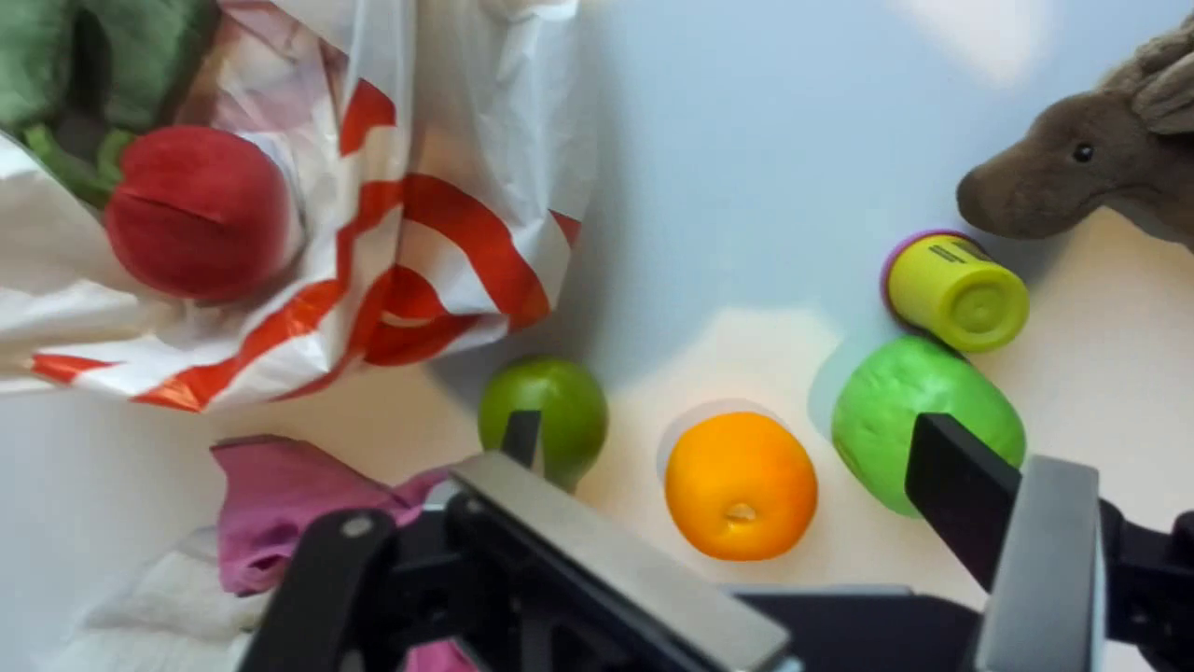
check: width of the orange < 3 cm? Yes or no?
No
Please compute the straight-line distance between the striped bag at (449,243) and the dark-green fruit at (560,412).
9.3 cm
